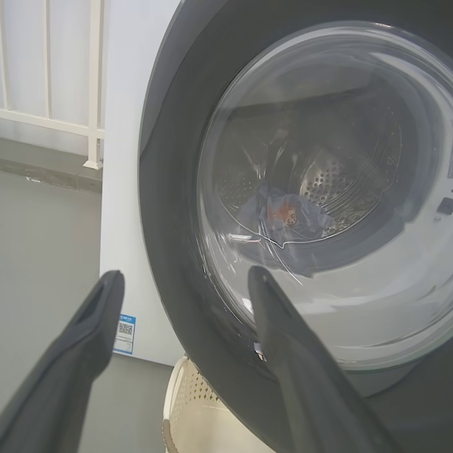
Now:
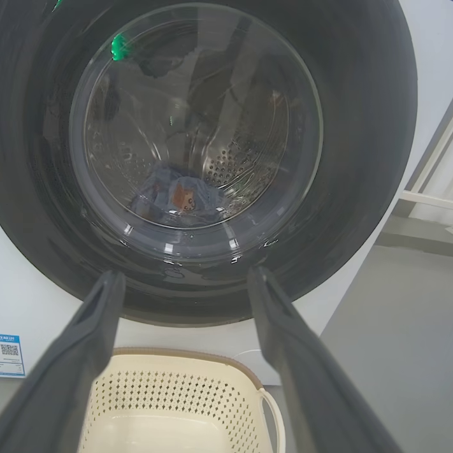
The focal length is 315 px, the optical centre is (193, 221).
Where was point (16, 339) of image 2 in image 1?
[133, 320]
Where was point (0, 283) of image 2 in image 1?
[129, 270]
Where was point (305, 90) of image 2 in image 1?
[416, 124]
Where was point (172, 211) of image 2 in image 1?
[272, 225]
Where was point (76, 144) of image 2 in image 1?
[208, 163]
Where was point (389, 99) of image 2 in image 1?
out of view
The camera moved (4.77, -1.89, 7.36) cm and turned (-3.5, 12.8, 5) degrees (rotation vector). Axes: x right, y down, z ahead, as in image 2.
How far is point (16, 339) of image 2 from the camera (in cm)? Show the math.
Match in image 1: (133, 320)
Lens distortion: small
Corrected for the turn = (133, 320) rotated by (3.5, -12.8, -5) degrees = (66, 313)
Disparity in x = 66 - 16 = 50 px
Pixels from centre = 66 - 193 = -127 px
Depth = (focal length * move right - pixels from centre * move ahead) / disparity = (315 * 4.77 - (-127) * 7.36) / 50 = (1502.55 - (-934.72)) / 50 = 2437.27 / 50 = 48.7 cm
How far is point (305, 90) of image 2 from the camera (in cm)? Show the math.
Match in image 1: (416, 124)
Lens distortion: too large to triangulate
Estimated depth ≈ 35.1 cm
